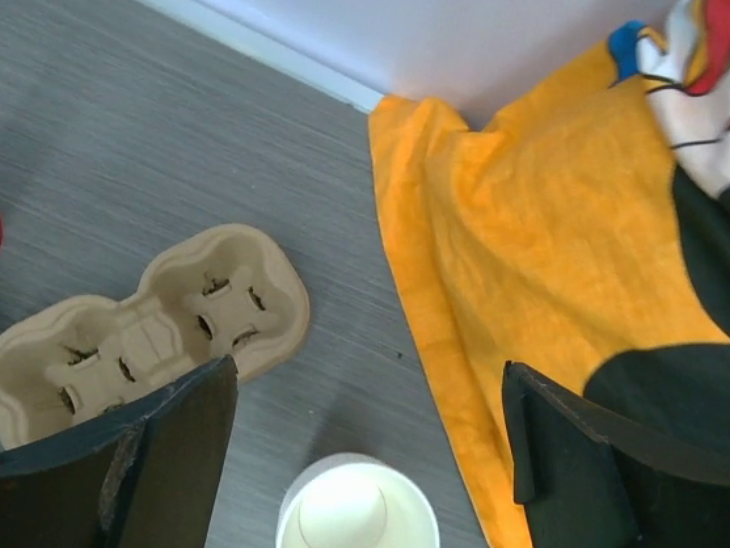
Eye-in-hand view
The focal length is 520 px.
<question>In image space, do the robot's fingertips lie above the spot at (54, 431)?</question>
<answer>yes</answer>
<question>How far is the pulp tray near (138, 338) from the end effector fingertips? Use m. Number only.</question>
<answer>0.246</answer>
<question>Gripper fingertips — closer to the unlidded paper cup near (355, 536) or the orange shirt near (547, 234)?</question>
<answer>unlidded paper cup</answer>
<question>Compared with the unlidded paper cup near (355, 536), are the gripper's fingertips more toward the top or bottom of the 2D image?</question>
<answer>top</answer>
